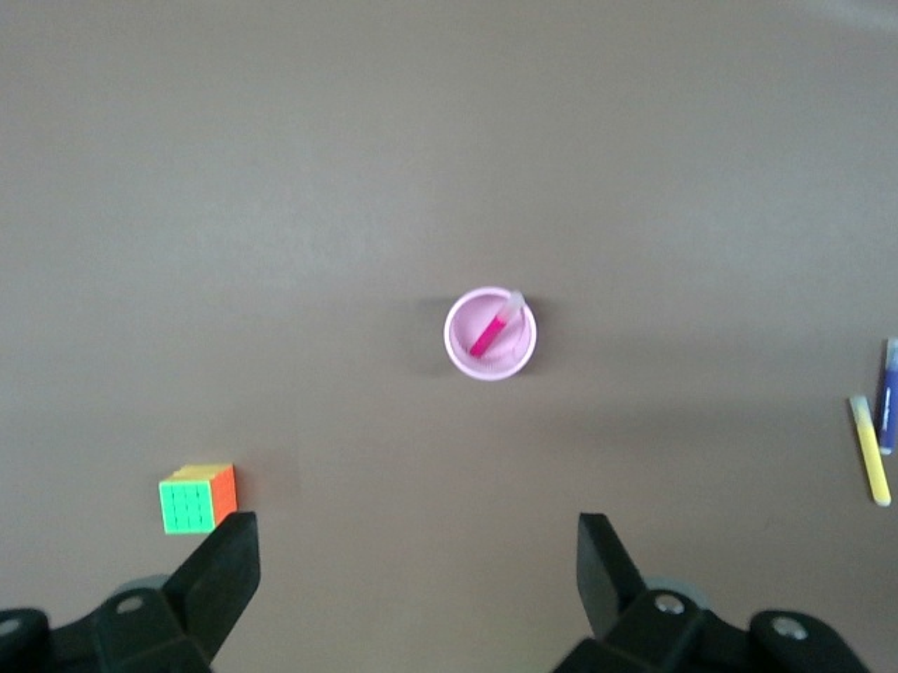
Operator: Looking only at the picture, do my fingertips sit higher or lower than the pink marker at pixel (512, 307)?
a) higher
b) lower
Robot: b
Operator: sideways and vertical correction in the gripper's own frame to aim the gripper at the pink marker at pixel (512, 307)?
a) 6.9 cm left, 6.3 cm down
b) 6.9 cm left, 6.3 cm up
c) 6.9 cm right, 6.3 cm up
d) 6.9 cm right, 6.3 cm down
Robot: c
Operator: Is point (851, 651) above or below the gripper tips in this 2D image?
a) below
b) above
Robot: a
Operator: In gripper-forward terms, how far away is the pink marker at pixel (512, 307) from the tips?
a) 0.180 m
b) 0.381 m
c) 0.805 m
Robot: b
